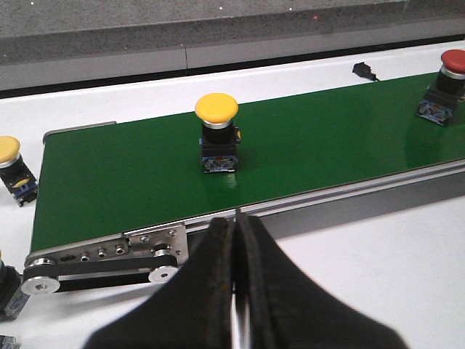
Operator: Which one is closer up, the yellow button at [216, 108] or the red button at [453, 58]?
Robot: The yellow button, by the look of it.
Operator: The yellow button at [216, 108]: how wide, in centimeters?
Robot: The yellow button at [216, 108]: about 3.6 cm.
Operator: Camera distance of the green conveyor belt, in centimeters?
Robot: Looks like 35.0 cm.
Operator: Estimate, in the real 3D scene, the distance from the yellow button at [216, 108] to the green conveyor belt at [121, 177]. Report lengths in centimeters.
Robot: About 12.4 cm apart.
